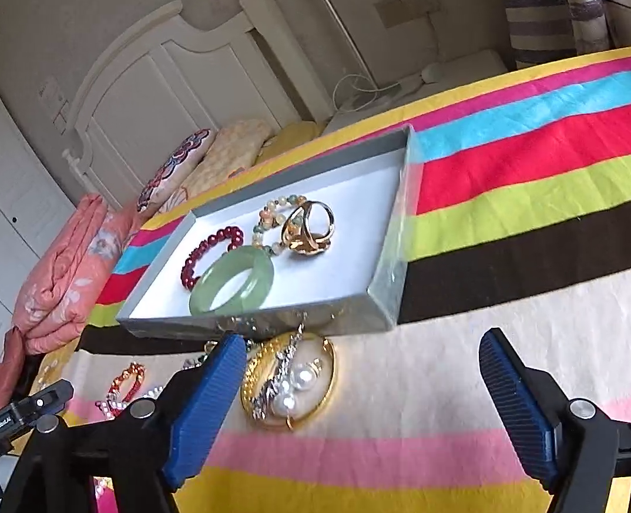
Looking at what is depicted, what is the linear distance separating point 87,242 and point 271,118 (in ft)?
2.662

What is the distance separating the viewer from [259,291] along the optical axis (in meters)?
0.255

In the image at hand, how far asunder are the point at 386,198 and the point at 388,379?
147 mm

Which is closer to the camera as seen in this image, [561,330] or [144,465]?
[144,465]

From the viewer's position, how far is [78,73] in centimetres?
129.9

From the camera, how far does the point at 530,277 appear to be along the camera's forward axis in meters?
0.154

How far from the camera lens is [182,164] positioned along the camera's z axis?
1.053 metres

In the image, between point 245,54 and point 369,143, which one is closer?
point 369,143

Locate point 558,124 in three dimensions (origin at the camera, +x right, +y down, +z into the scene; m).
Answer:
(0.183, -0.101, 0.218)

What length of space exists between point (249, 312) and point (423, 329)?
9.8 cm

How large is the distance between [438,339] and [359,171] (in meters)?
0.190

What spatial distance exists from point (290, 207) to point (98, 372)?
296mm

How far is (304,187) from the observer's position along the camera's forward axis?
347mm

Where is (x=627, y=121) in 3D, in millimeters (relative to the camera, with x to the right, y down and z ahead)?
(223, -98, 175)

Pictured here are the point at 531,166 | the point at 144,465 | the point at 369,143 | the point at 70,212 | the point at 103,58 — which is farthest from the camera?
the point at 70,212

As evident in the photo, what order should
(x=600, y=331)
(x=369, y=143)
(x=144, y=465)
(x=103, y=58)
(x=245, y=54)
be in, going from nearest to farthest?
1. (x=144, y=465)
2. (x=600, y=331)
3. (x=369, y=143)
4. (x=245, y=54)
5. (x=103, y=58)

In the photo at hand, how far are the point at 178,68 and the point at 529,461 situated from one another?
139.8 centimetres

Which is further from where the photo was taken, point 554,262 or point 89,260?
point 89,260

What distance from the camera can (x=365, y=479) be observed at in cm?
13.2

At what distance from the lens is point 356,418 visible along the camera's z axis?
15.7 cm

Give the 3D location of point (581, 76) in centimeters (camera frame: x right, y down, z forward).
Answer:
(24.9, -17.3, 24.3)

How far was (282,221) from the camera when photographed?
0.329 m

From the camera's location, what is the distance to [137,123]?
4.479ft
